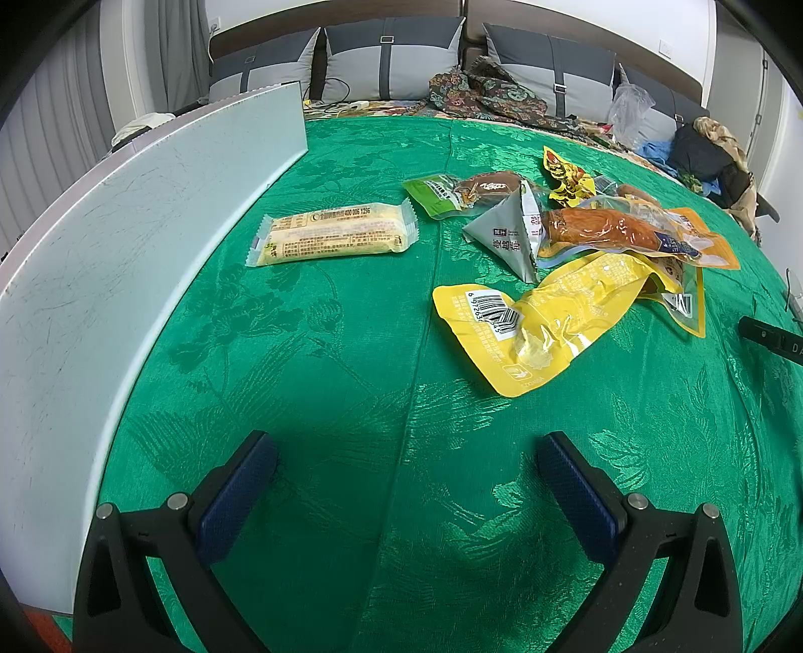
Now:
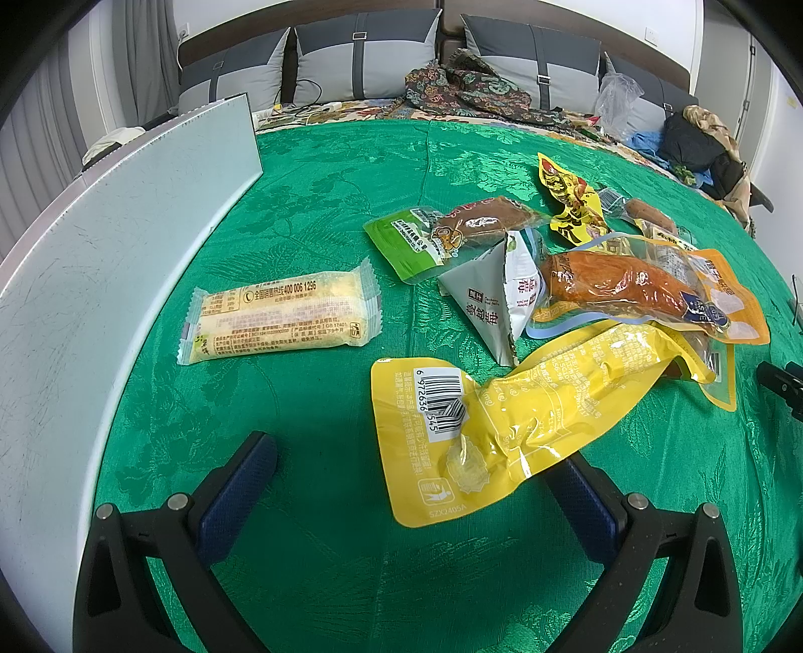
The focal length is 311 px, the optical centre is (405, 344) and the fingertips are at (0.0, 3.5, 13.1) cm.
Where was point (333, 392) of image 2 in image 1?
[379, 281]
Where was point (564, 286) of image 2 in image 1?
[560, 231]
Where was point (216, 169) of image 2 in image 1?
[275, 138]
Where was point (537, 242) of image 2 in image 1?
[538, 204]
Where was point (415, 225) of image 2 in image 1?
[442, 183]
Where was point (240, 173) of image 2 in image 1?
[291, 145]
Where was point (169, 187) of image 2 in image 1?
[241, 143]
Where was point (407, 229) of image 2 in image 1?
[436, 185]
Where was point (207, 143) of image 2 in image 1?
[270, 116]
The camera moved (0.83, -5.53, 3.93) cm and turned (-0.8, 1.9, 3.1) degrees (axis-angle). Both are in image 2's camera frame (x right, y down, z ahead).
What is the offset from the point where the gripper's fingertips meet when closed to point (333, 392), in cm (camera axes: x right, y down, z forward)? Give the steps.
In image 1: (379, 281)
Lens distortion: small
Without the rotation = (379, 281) rotated by (0.8, -1.9, -3.1) degrees = (365, 278)
Disparity in y = 278 − 392 = -114 px
Pixels from centre = 278 − 344 = -66 px
Depth = (focal length × move down − pixels from centre × move ahead) / disparity = (311 × (-5.53) − (-66) × 3.93) / (-114) = (-1719.83 − (-259.38)) / (-114) = -1460.45 / (-114) = 12.8 cm
Right of the camera = (x − centre x) × depth / focal length = (333 − 405) × 12.8 / 311 = -3.0 cm
Down from the camera = (y − centre y) × depth / focal length = (392 − 344) × 12.8 / 311 = 2.0 cm
Offset = (right, down, depth) − fingertips = (-3.0, 2.0, 12.8) − (0.0, 3.5, 13.1) = (-3.0, -1.5, -0.3) cm
Would closing now pinch that exact spot? maybe
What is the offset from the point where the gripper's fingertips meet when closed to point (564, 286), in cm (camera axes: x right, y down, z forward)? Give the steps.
In image 1: (560, 231)
Lens distortion: too large to triangulate
Depth by eye ≈ 14.0 cm
Right of the camera ≈ 8.1 cm
Down from the camera ≈ -2.9 cm
Offset = (right, down, depth) − fingertips = (8.1, -2.9, 14.0) − (0.0, 3.5, 13.1) = (8.1, -6.4, 0.9) cm
Would closing now pinch that exact spot? no
